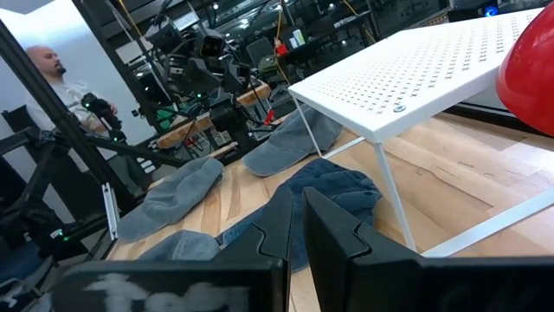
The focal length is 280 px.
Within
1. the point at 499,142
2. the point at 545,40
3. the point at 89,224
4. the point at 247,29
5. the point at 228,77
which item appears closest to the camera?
the point at 545,40

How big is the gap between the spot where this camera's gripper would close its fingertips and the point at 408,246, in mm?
202

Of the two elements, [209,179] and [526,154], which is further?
[209,179]

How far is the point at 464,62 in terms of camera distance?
246mm

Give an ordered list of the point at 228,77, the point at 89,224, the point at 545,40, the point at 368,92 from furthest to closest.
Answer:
the point at 89,224 > the point at 228,77 > the point at 368,92 > the point at 545,40

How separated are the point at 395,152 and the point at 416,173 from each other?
7.6 centimetres

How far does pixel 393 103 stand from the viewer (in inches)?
9.25

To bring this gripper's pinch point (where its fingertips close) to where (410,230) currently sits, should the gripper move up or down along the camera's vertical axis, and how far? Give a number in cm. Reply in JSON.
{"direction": "down", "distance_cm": 6.6}

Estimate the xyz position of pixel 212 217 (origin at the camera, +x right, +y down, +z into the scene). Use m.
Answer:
(-0.123, 0.123, 0.551)

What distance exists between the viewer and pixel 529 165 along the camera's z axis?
12.43 inches

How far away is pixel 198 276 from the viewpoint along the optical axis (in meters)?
0.04

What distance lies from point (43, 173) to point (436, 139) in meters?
0.94

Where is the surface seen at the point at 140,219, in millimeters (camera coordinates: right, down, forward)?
(-306, 149, 635)

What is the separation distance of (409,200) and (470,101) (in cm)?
24.8

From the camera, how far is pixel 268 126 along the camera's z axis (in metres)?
0.82

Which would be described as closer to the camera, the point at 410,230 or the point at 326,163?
the point at 410,230

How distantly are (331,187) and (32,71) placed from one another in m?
0.70

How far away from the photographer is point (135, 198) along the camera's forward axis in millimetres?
791

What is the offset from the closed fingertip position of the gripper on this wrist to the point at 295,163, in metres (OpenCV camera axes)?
(0.032, 0.001, 0.484)

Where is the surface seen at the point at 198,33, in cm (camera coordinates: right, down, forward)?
(-15.3, -24.1, 56.0)

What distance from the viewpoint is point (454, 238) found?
27.7cm

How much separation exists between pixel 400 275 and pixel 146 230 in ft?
2.17

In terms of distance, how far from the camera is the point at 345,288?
63 mm

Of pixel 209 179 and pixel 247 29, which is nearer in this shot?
pixel 209 179

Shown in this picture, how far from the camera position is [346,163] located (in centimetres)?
50.0

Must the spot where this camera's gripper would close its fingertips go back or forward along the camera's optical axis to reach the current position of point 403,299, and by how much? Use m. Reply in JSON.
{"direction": "back", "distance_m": 0.069}

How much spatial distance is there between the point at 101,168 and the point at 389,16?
508.2 centimetres
